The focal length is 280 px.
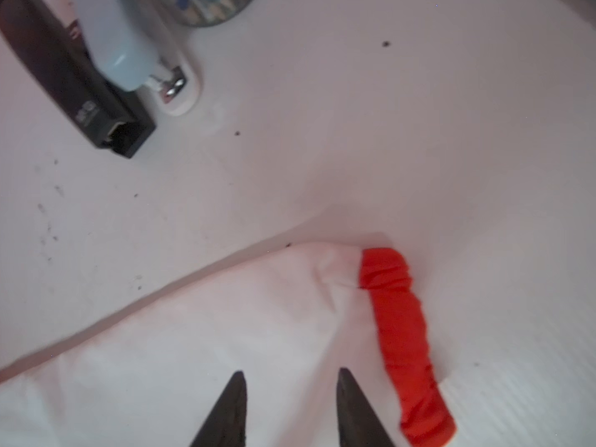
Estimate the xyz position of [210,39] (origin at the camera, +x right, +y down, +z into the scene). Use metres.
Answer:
(-0.056, -0.109, 0.179)

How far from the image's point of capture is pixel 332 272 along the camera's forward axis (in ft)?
0.494

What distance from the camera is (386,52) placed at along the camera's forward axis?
14.6 centimetres

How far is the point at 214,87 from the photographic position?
0.177 meters

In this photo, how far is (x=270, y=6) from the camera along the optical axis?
0.167 meters

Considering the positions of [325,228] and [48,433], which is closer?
[325,228]

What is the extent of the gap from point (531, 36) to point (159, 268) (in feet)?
0.766

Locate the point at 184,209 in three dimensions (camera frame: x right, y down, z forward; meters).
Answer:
(-0.074, -0.008, 0.182)

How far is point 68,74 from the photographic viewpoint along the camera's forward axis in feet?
0.535

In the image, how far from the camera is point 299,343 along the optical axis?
6.12 inches

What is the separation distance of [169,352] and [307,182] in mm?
136

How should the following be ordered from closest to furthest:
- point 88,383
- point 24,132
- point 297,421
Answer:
1. point 297,421
2. point 88,383
3. point 24,132

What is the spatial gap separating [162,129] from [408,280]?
0.576 feet

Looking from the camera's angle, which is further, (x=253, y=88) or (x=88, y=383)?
(x=88, y=383)

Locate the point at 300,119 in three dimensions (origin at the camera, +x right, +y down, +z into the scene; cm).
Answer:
(0.1, -5.5, 16.0)

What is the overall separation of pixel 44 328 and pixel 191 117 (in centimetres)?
19.5

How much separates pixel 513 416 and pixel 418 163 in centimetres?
11.7

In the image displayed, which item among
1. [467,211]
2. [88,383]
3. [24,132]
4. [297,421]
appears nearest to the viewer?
[467,211]

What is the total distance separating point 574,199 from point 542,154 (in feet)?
0.074

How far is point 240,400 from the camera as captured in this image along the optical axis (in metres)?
0.080

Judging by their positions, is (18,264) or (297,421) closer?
(297,421)

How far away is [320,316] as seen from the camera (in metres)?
0.152

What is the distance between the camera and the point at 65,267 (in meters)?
0.213
